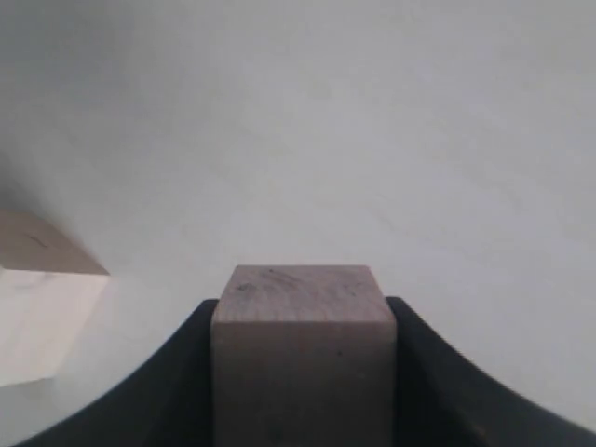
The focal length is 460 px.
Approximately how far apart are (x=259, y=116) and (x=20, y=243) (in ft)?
0.555

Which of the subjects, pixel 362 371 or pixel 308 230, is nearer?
pixel 362 371

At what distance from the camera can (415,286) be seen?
0.250 meters

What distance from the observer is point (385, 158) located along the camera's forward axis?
26.7 centimetres

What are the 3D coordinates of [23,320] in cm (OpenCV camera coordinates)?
(-16.2, 6.9, 27.6)

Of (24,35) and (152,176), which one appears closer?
(152,176)

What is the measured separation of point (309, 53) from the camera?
293mm

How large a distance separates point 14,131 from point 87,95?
0.241ft

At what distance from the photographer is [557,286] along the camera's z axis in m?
0.228

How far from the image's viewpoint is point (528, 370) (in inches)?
8.88

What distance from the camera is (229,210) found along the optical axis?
11.63 inches

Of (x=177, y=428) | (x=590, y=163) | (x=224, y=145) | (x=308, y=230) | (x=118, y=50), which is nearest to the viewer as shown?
(x=177, y=428)

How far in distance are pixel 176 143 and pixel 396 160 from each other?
15.0 cm

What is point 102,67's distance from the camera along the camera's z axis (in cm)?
34.6

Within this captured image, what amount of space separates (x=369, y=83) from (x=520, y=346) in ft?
0.543

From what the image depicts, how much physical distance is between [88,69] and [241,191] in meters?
0.164

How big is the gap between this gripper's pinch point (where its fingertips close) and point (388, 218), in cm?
15.2

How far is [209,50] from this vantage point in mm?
318

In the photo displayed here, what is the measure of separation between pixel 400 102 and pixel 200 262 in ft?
0.521

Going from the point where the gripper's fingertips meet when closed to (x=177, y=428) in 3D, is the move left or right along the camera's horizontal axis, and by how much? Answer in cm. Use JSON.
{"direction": "left", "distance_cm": 2.0}

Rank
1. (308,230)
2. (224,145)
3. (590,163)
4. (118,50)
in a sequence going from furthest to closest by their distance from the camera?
1. (118,50)
2. (224,145)
3. (308,230)
4. (590,163)

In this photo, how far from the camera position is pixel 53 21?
1.208 feet

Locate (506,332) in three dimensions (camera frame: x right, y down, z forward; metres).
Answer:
(0.105, 0.064, 0.232)

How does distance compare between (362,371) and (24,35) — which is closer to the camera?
(362,371)

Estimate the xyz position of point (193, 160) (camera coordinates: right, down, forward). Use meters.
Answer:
(-0.070, -0.030, 0.310)

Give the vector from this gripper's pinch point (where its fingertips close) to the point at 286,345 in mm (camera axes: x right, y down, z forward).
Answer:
(-4, -6, -30)

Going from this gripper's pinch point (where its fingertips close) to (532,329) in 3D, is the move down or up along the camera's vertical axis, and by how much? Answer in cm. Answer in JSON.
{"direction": "down", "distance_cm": 2.7}
